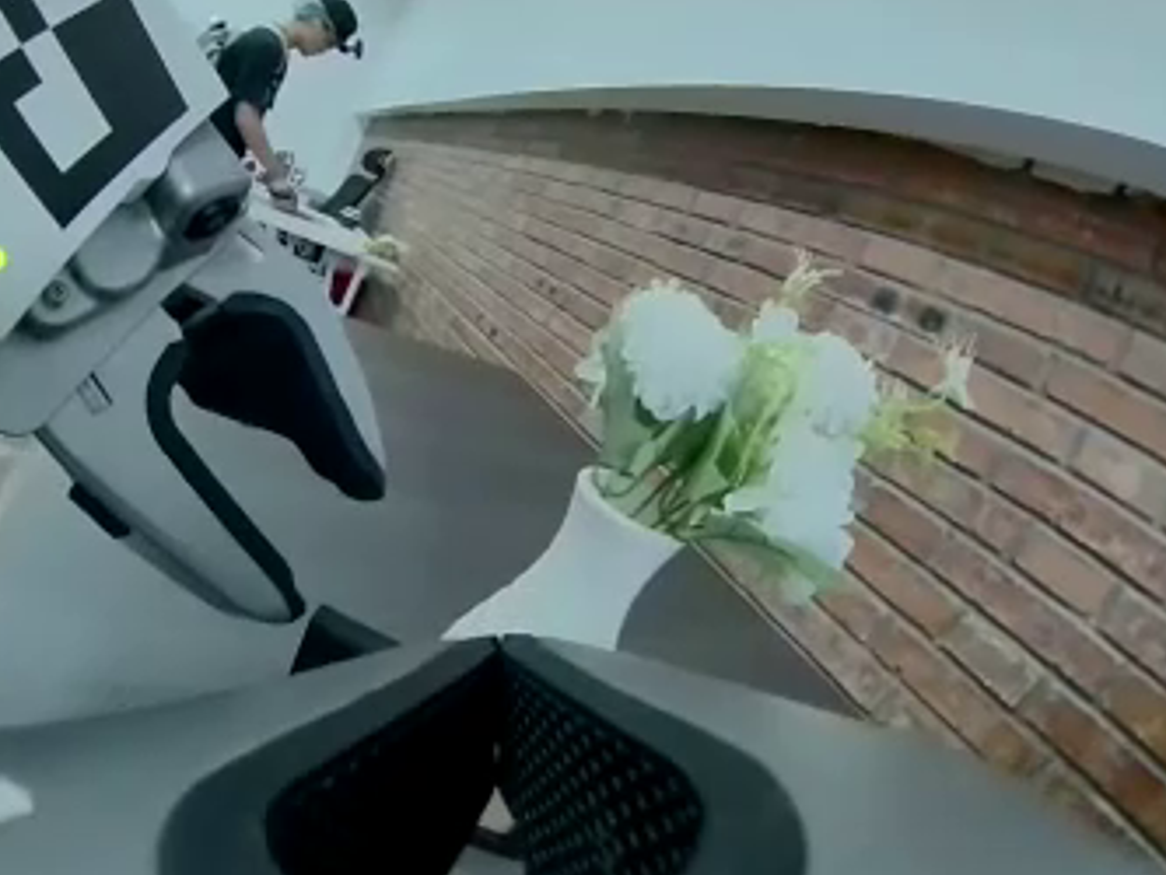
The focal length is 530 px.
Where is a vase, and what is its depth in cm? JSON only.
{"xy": [583, 582], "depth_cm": 23.6}
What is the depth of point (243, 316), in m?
0.159
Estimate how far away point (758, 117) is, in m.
0.821
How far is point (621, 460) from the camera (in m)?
0.223
